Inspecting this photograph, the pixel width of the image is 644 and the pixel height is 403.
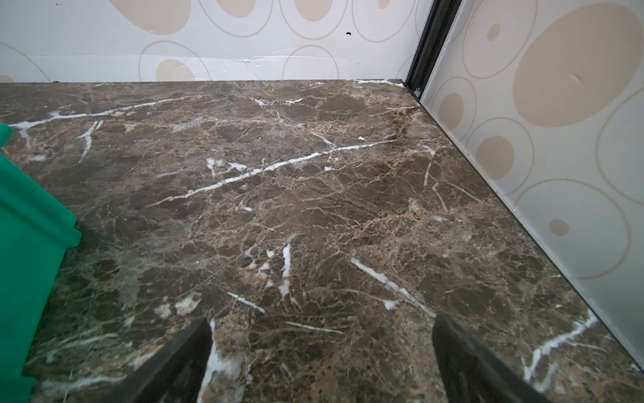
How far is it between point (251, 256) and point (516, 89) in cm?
36.3

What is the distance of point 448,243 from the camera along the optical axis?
0.204 meters

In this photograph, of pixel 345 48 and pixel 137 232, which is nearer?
pixel 137 232

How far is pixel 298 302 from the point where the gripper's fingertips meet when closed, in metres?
0.073

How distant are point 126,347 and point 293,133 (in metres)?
0.232

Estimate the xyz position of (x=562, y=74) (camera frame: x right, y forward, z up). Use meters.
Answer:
(0.256, 0.238, 0.124)

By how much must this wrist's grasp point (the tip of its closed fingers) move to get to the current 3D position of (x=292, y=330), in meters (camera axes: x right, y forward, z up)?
(-0.018, 0.057, -0.032)

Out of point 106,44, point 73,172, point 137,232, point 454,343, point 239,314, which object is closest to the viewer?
point 454,343

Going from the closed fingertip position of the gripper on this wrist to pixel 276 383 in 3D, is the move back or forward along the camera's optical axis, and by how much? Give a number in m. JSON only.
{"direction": "forward", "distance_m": 0.040}

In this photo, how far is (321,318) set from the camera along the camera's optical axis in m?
0.157

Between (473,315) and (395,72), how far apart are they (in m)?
0.408

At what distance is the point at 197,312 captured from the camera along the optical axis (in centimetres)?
15.3

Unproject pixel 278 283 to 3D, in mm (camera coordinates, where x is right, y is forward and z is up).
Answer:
(-33, 169, -59)

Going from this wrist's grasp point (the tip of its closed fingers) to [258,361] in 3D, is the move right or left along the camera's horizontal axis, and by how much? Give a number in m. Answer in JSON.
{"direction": "left", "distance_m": 0.038}

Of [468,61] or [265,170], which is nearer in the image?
[265,170]

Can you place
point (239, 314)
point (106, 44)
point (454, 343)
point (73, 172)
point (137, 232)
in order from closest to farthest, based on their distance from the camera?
point (454, 343) → point (239, 314) → point (137, 232) → point (73, 172) → point (106, 44)

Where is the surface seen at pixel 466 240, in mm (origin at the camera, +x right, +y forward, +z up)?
(133, 207, -35)

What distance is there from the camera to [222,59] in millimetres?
366

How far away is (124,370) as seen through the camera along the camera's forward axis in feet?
0.432

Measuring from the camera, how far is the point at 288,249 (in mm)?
187

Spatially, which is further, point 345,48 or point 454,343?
point 345,48

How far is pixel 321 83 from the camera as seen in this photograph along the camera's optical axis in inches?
14.47

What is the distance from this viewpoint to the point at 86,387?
0.413 ft

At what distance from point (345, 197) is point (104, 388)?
20.4 centimetres

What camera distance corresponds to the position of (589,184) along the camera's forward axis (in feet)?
0.744

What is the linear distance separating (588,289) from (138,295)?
1.354ft

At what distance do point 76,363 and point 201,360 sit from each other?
7.1 centimetres
